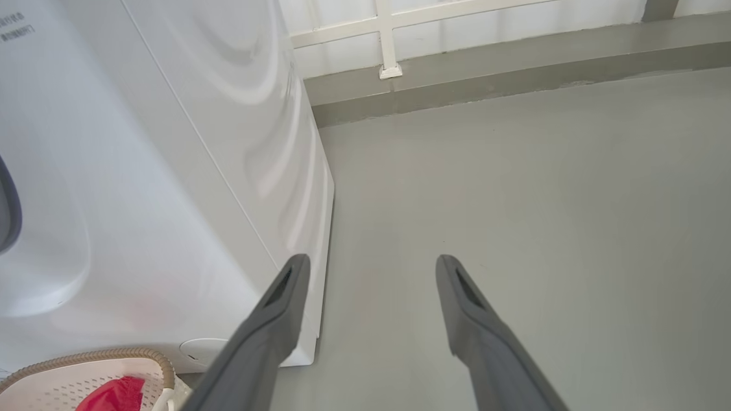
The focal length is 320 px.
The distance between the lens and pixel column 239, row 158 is 34 cm.
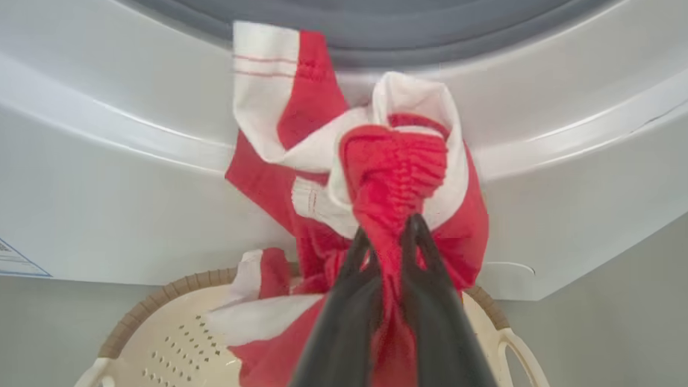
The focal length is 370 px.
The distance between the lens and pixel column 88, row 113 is 23 cm.
